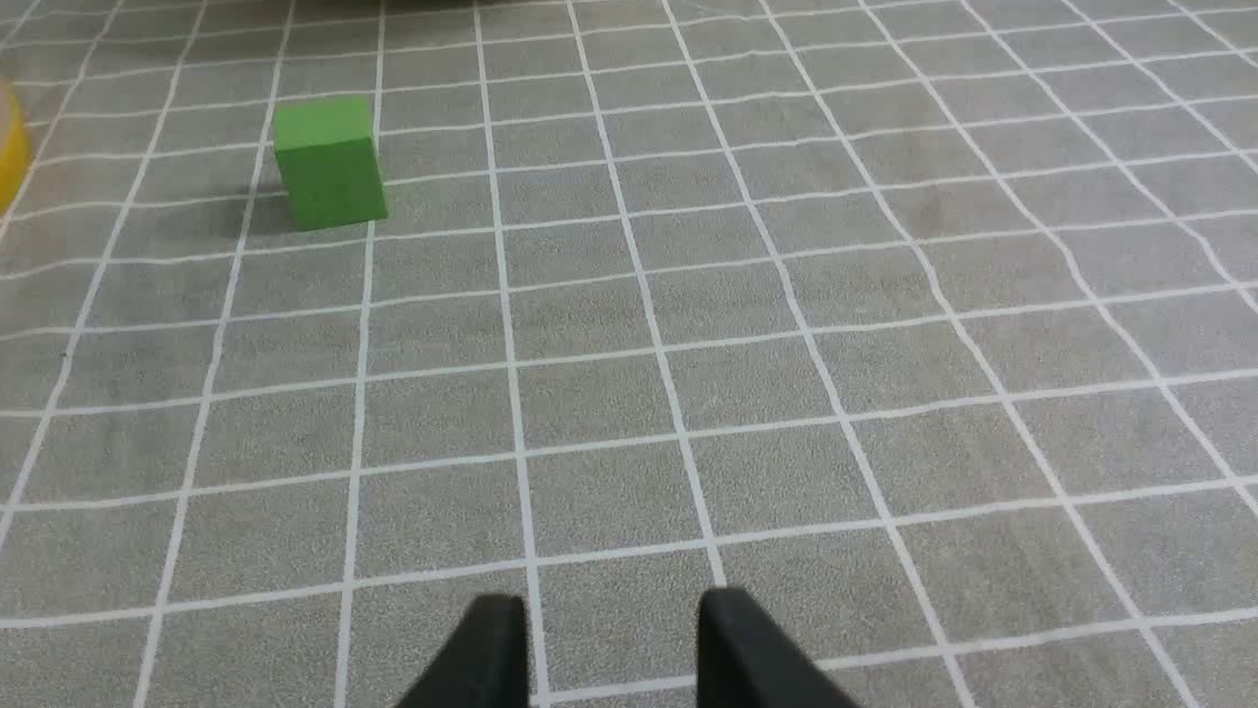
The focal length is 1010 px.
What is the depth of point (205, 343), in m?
0.328
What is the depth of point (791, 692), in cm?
9.0
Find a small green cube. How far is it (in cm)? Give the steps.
Pixel: (327, 158)
Edge pixels: (318, 101), (337, 224)
Size in the image = √((337 - 318)² + (224 - 101)²) = 124 px
True size ≈ 4.3 cm
Depth = focal length × true size / size in the image = 1010 × 4.3 / 124 = 35.0 cm
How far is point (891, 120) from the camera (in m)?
0.402
